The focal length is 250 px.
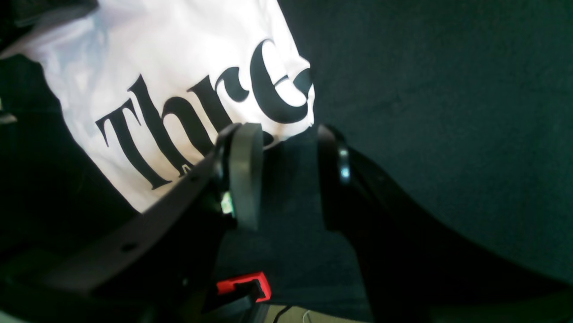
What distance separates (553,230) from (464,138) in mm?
102

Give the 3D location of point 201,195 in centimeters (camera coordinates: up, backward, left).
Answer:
(-1.1, -7.7, 2.7)

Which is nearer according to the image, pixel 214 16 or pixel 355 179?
pixel 355 179

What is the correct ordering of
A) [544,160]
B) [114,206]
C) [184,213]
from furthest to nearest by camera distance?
[114,206]
[544,160]
[184,213]

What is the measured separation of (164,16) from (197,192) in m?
0.185

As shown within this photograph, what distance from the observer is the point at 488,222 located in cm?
19.3

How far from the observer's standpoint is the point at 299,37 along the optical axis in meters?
0.182

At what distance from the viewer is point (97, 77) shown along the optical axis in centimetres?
22.2

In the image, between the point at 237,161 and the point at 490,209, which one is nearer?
the point at 237,161

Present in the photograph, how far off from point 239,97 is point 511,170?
0.214 m

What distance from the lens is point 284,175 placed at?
0.214 m

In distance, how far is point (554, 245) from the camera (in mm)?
187

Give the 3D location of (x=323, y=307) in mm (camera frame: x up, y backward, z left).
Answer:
(-145, -243, -37)

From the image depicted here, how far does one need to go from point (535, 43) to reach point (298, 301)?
0.280m

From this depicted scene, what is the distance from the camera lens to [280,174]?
21.4 cm

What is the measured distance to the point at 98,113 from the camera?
0.232 metres

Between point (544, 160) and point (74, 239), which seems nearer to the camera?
point (544, 160)

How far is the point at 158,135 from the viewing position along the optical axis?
8.82 inches

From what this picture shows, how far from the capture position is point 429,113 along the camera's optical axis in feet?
0.592

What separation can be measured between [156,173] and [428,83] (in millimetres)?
242

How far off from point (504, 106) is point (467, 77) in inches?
1.32

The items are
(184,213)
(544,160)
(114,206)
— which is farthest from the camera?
(114,206)

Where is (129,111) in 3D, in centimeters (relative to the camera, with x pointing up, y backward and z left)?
(4.6, -22.4, 14.4)
